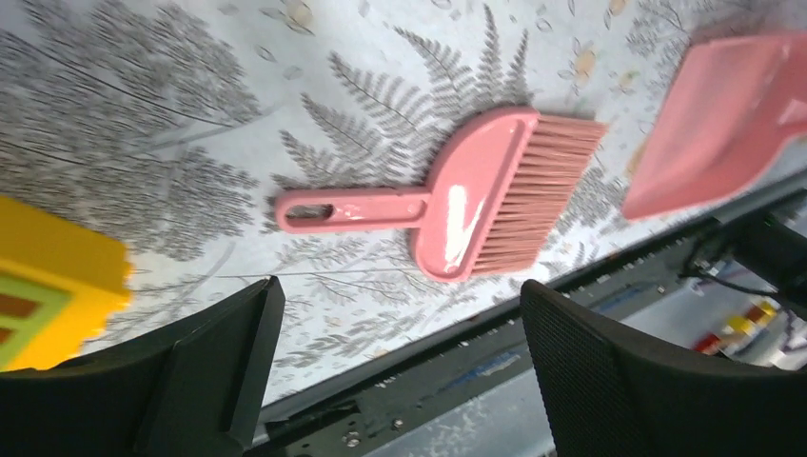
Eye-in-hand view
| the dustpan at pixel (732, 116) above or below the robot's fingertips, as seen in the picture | above |
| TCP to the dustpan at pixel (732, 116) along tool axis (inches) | 8.0 |
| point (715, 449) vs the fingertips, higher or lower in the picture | lower |
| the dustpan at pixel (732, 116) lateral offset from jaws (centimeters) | 26.9 right |
